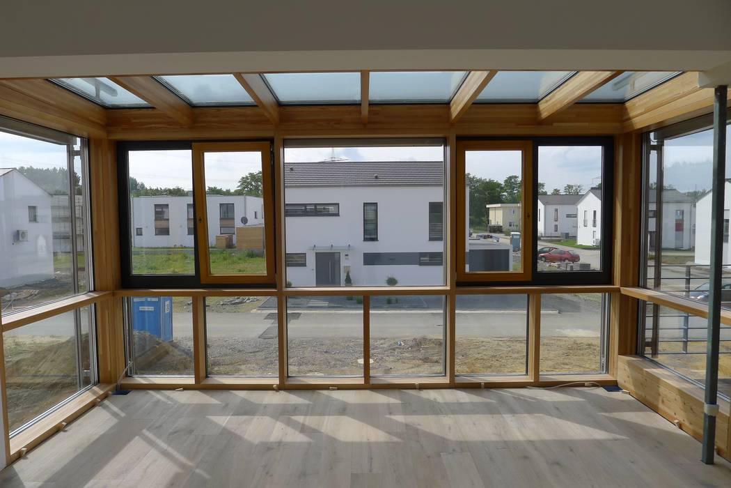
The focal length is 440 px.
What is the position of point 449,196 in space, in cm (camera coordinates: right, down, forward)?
(79, -44, 416)

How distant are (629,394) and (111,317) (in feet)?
16.0

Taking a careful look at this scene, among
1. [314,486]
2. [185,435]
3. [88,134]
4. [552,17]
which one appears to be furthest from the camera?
[88,134]

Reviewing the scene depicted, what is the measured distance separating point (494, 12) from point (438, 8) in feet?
0.85

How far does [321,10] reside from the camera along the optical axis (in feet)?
6.68

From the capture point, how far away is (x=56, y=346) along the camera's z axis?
3.75 m

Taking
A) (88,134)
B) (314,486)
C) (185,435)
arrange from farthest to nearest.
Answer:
(88,134) → (185,435) → (314,486)

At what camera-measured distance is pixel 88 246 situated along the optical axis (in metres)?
4.13

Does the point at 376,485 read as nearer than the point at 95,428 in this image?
Yes

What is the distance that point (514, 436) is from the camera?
3277 millimetres

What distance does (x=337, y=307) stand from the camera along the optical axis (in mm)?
4297

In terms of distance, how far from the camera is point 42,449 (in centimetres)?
315

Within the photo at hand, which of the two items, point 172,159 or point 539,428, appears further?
point 172,159

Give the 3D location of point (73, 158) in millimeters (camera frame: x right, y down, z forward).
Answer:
(-2610, -762, 3943)

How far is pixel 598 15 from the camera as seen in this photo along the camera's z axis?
2066mm

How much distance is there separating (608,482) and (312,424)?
2.07 m

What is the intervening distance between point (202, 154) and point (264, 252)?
1.10 m

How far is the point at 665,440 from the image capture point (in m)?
3.18

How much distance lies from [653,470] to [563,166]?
103 inches

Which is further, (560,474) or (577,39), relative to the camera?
(560,474)

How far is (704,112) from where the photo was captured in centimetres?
332

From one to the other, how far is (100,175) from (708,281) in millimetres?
5270

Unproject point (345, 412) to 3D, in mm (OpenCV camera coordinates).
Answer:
(-168, 1420, 3727)
